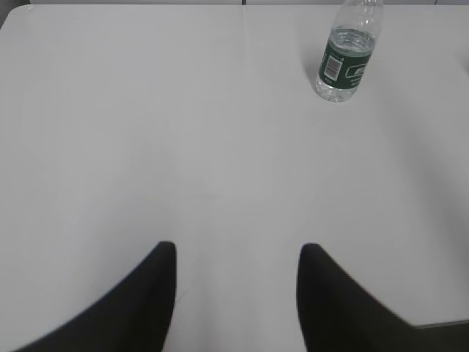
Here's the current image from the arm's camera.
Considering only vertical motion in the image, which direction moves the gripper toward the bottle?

up

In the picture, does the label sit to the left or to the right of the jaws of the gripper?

right

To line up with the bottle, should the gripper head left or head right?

right

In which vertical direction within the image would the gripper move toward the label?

up

